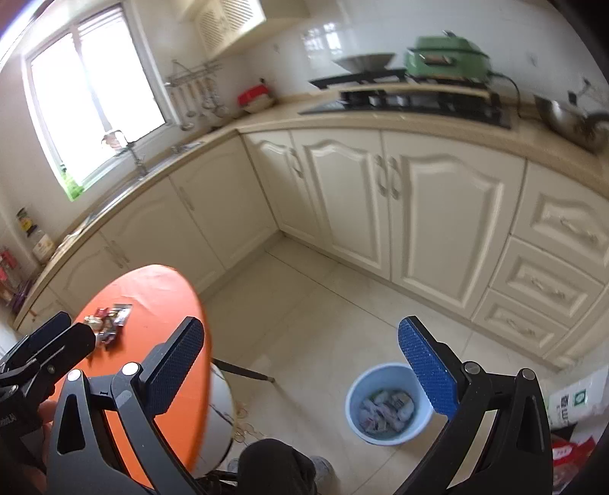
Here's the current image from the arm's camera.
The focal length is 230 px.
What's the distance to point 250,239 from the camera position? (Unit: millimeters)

1277 millimeters from the camera.

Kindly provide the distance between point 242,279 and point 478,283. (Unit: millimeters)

About 1108 millimeters apart.

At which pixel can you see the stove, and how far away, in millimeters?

411,99, 499 millimeters

